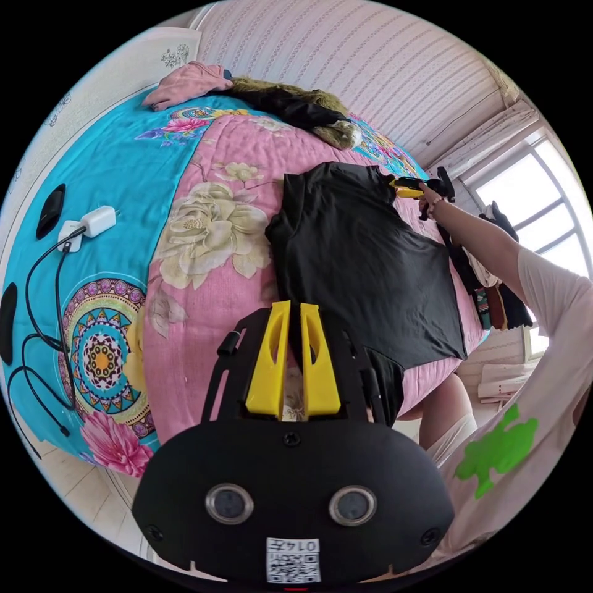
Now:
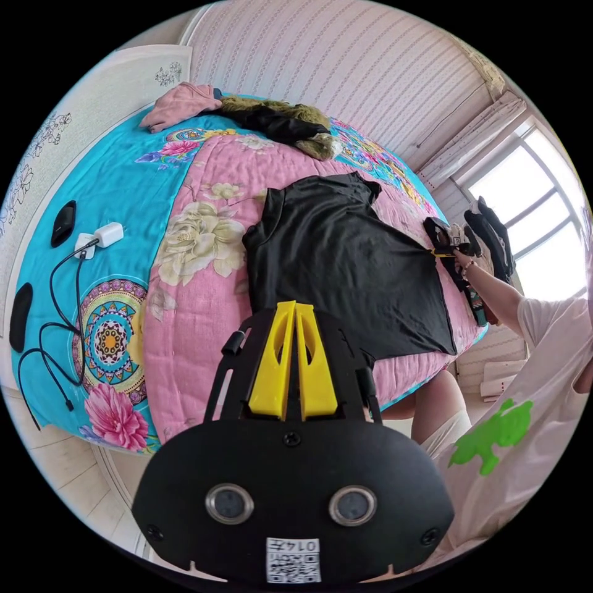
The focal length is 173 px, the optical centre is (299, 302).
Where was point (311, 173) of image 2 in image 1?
[331, 161]
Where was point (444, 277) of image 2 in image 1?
[456, 279]
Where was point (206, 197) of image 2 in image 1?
[219, 177]
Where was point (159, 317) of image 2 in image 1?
[164, 333]
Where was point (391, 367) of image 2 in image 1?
[415, 376]
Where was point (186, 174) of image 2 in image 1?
[195, 151]
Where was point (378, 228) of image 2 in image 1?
[400, 226]
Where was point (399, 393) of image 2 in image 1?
[419, 400]
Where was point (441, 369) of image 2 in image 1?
[451, 372]
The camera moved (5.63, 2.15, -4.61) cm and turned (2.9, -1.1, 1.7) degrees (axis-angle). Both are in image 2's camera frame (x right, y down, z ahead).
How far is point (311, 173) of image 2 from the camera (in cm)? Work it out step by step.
Match in image 1: (331, 161)
Lens distortion: too large to triangulate
Estimated depth ≈ 47.1 cm
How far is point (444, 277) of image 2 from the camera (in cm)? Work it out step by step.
Match in image 1: (456, 279)
Lens distortion: too large to triangulate
Estimated depth ≈ 64.4 cm
